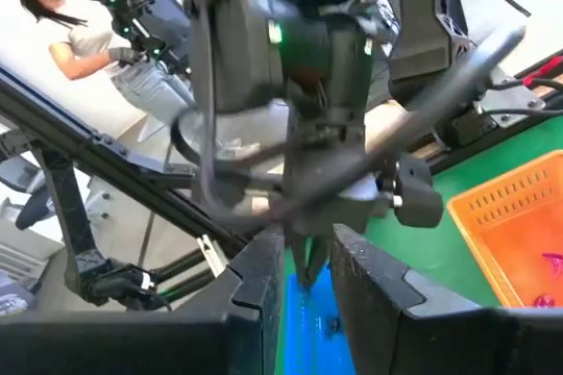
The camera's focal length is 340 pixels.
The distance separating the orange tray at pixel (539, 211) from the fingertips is 338 mm.
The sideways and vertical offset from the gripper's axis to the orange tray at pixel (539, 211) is 248 mm right and 87 mm down.
